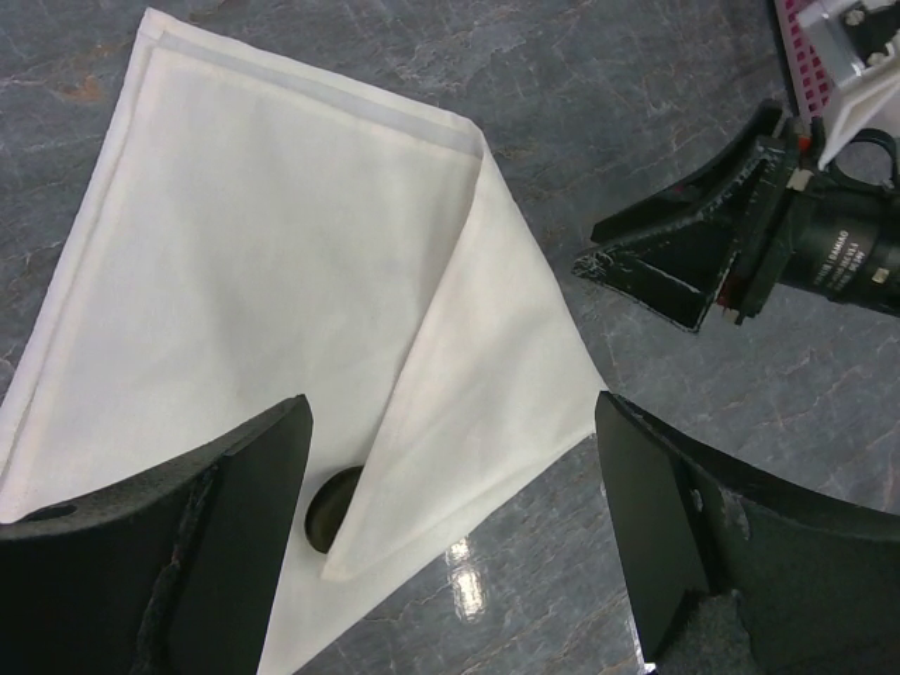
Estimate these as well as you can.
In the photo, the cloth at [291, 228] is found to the left of the gripper.
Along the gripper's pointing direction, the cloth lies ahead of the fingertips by 164 millimetres.
